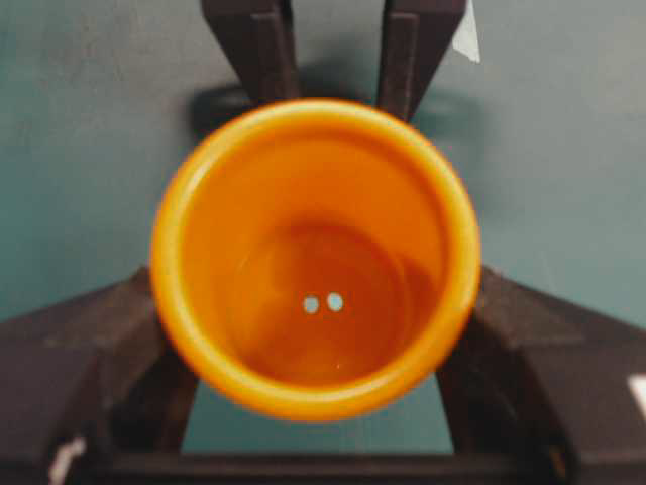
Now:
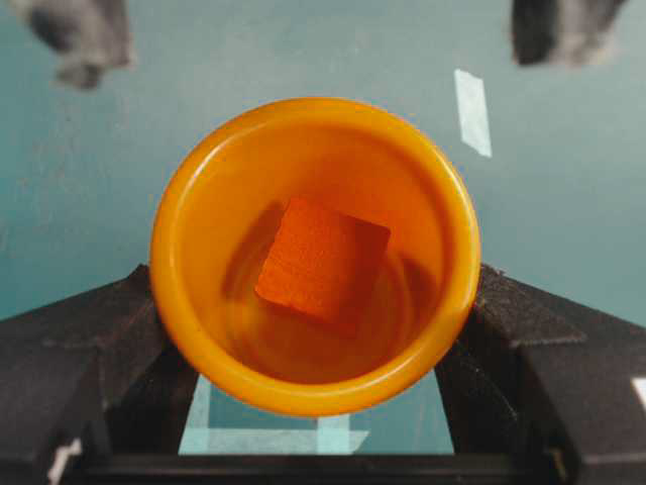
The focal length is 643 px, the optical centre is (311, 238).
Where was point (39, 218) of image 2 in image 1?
[58, 113]
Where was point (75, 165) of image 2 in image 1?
[92, 68]
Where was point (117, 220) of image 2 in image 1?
[130, 115]
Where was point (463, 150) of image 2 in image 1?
[455, 56]
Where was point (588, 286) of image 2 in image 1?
[572, 173]
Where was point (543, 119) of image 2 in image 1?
[528, 31]
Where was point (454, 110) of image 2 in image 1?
hidden
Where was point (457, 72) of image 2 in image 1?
out of view
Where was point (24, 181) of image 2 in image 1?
[44, 81]
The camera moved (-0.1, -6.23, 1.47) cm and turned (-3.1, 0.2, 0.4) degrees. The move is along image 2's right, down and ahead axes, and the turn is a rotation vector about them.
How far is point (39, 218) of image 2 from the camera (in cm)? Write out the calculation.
In image 1: (58, 113)
Lens distortion: small
Without the rotation = (58, 113) rotated by (3.1, -0.2, -0.4) degrees = (51, 78)
Disparity in y = 78 - 218 = -140 px
Pixels from centre = 78 - 238 = -160 px
Depth = (focal length × move down - pixels from centre × move ahead) / disparity = (643 × (-6.23) - (-160) × 1.47) / (-140) = (-4005.89 - (-235.2)) / (-140) = -3770.69 / (-140) = 26.9 cm
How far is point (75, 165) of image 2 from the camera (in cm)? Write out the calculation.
In image 1: (92, 68)
Lens distortion: small
Without the rotation = (92, 68) rotated by (3.1, -0.2, -0.4) degrees = (85, 32)
Disparity in y = 32 - 165 = -133 px
Pixels from centre = 32 - 238 = -206 px
Depth = (focal length × move down - pixels from centre × move ahead) / disparity = (643 × (-6.23) - (-206) × 1.47) / (-133) = (-4005.89 - (-302.82)) / (-133) = -3703.07 / (-133) = 27.8 cm
